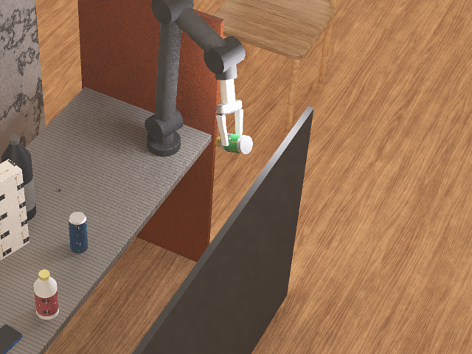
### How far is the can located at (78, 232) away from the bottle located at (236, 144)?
0.54m.

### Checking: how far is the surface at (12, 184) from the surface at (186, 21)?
0.69m.

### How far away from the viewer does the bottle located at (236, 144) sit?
3.33m.

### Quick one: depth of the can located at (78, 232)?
3.23m.

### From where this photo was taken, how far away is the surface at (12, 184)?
3.11m.

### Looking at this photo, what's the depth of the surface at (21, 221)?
3.23m.

